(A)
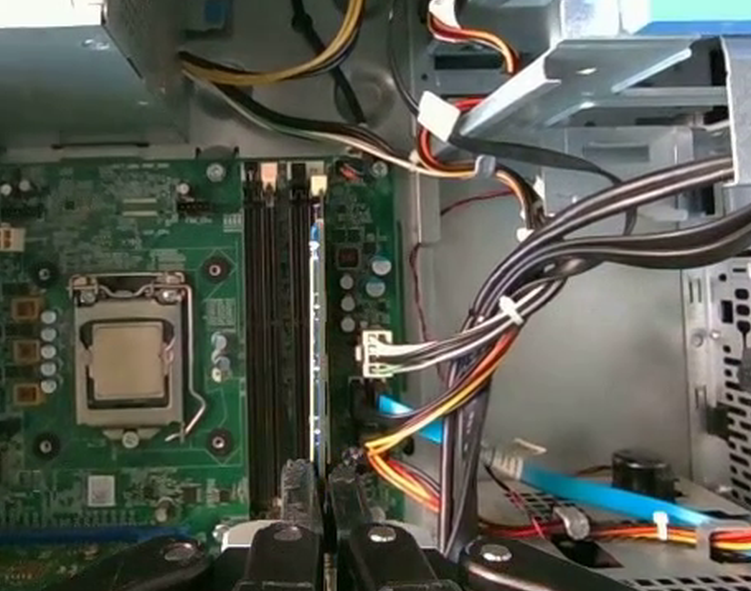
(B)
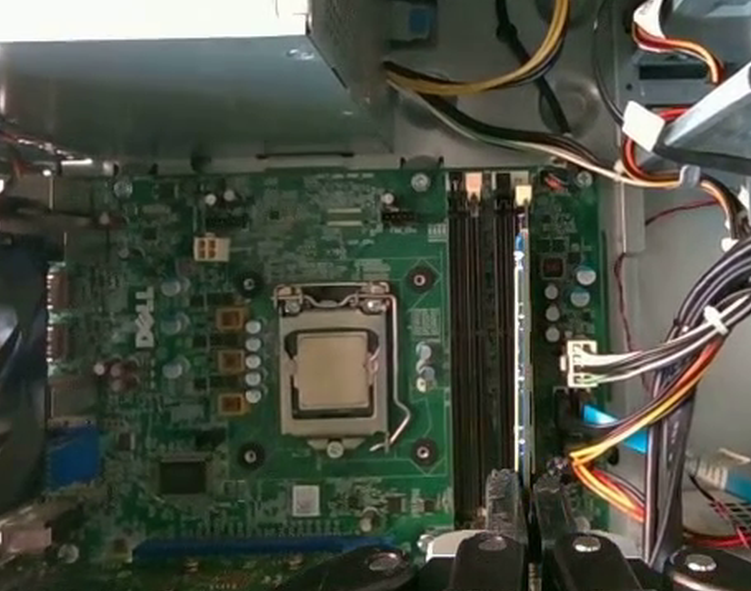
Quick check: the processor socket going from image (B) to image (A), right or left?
left
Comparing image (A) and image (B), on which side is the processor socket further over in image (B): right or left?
right
